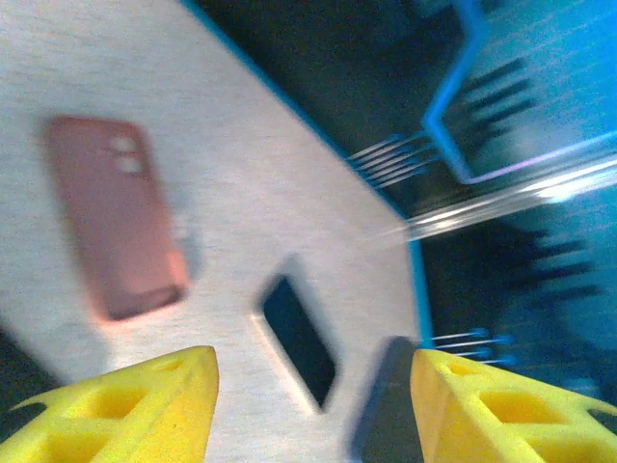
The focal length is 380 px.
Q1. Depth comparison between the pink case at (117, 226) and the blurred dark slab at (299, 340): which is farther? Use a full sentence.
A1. For the pink case at (117, 226) versus the blurred dark slab at (299, 340), the deeper object is the blurred dark slab.

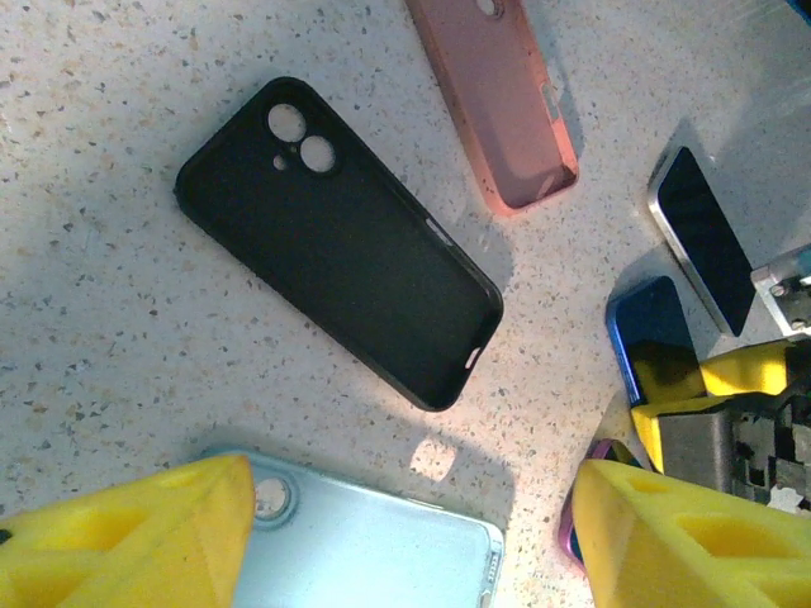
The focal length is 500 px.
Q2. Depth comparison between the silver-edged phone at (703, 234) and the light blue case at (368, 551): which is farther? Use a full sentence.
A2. For the silver-edged phone at (703, 234) versus the light blue case at (368, 551), the deeper object is the silver-edged phone.

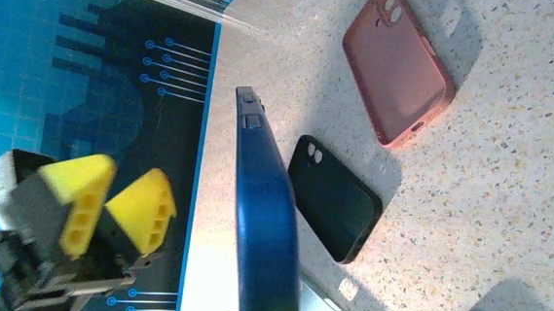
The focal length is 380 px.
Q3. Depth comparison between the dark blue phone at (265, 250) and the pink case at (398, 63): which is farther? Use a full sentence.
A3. For the dark blue phone at (265, 250) versus the pink case at (398, 63), the deeper object is the pink case.

